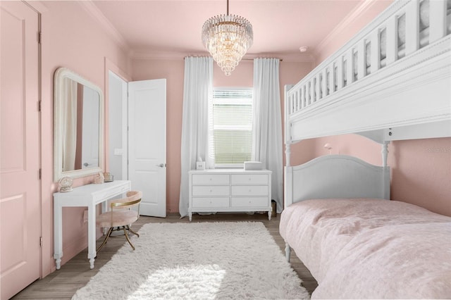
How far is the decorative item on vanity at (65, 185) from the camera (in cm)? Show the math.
Edges: (65, 176), (65, 192)
True span ≈ 16.1 cm
Apparent span = 192 − 176 = 16 px
Focal length ≈ 240 px
Distance = focal length × true span / apparent span = 240 × 16.1 / 16 = 241.5 cm
